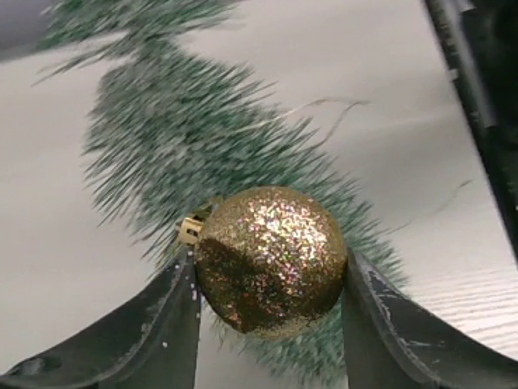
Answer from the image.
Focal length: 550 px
An arm moving in from the image's right side grabs the first object it reaches horizontally. Which is it, the tree at pixel [187, 131] or the gold glitter bauble at pixel [271, 257]? Return JSON. -> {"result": "the gold glitter bauble"}
To push the gold glitter bauble at pixel [271, 257] away from the tree at pixel [187, 131], should I put my hand on the right or left side of the gold glitter bauble at pixel [271, 257], as seen from the camera? Return JSON. -> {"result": "left"}
If the two were slid sideways, each keeping its distance from the camera, until they overlapped in the picture, which of the tree at pixel [187, 131] or the gold glitter bauble at pixel [271, 257] would be partly hidden? Return JSON. -> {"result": "the tree"}
